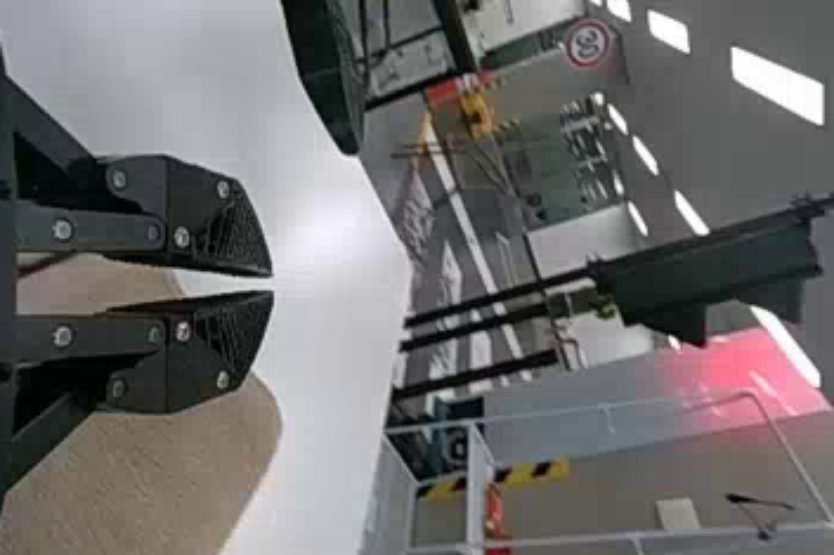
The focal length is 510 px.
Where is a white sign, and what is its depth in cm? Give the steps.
Location: (591, 41)
Edges: (574, 28), (604, 58)
Size in the image = sqrt((604 - 574)^2 + (58 - 28)^2) = 42 px
Real size: about 56.1 cm
Distance = focal length * real size / size in the image = 510 * 56.1 / 42 = 681.2 cm
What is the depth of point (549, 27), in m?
6.295
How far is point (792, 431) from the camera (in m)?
1.962
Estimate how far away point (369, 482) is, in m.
0.512
